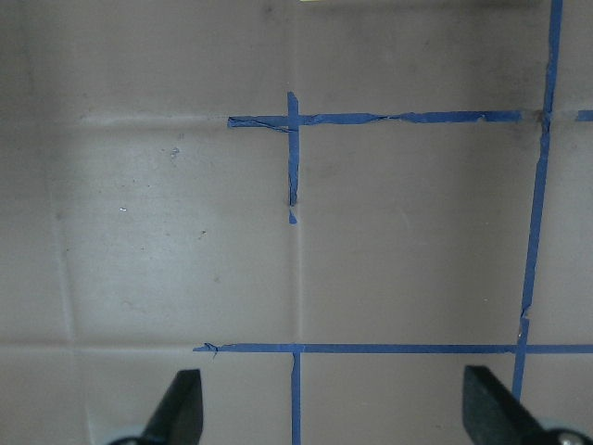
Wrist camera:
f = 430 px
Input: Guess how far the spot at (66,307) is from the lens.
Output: 46.9 centimetres
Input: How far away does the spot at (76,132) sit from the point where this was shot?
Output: 42.5 centimetres
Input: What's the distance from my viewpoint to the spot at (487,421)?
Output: 12.6 centimetres
